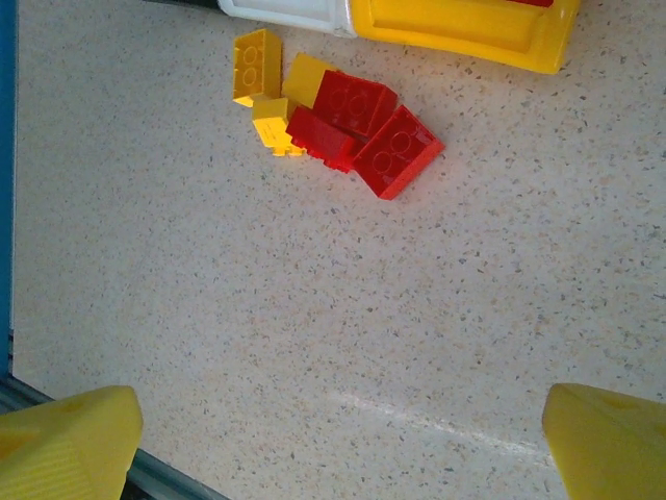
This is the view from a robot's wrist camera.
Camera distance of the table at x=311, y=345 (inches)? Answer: From the lens, the table at x=311, y=345 is about 12.0 inches away.
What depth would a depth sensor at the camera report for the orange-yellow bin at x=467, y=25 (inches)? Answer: The z-distance from the camera to the orange-yellow bin at x=467, y=25 is 8.1 inches.
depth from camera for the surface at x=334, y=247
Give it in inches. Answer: The camera is separated from the surface at x=334, y=247 by 11.5 inches.
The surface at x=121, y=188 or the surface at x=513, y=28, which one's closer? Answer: Of the surface at x=513, y=28 and the surface at x=121, y=188, the lower depth value goes to the surface at x=513, y=28.
